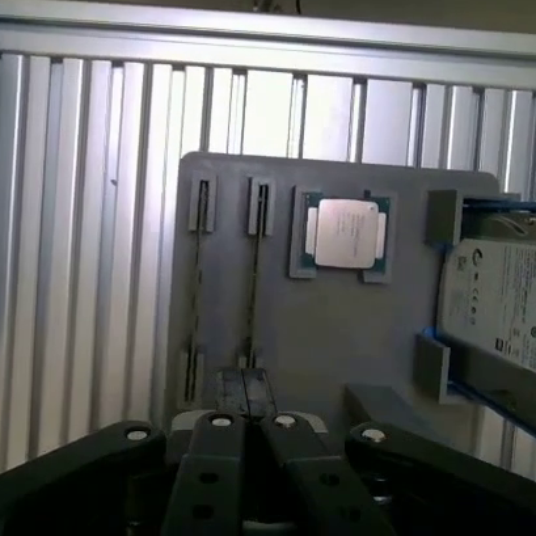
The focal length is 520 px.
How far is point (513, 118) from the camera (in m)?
0.341
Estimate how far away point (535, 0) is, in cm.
116.3
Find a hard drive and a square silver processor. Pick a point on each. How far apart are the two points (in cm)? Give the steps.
Hard drive: at (531, 294), depth: about 24.2 cm
Square silver processor: at (347, 222), depth: about 31.9 cm
Offset in the image plane: about 7.4 cm
Depth offset = 31.9 - 24.2 = 7.7 cm
Distance = sqrt(offset in the image plane^2 + depth offset^2) = sqrt(7.4^2 + 7.7^2) = 10.7 cm
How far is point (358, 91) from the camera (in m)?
0.343
